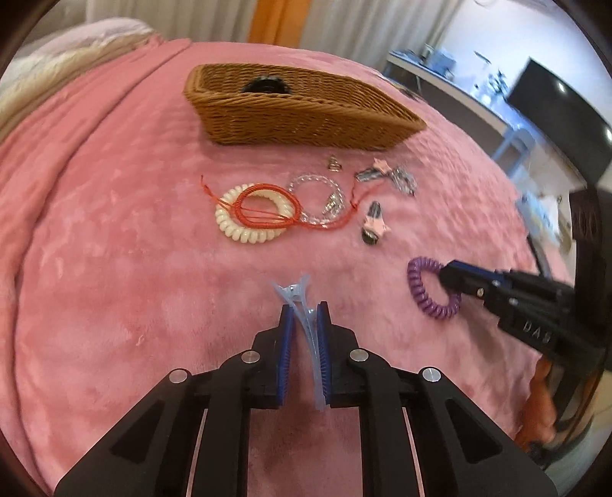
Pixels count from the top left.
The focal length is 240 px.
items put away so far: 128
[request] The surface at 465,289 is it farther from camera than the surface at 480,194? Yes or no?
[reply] no
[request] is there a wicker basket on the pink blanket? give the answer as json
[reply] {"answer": "yes"}
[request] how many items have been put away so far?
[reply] 128 items
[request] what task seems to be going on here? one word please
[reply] tidying
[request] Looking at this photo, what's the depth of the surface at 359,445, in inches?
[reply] The surface at 359,445 appears at a camera distance of 3.5 inches.
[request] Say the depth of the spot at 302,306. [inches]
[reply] In camera coordinates, the spot at 302,306 has a depth of 5.2 inches.
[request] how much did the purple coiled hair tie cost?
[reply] can't tell its price from a photo.
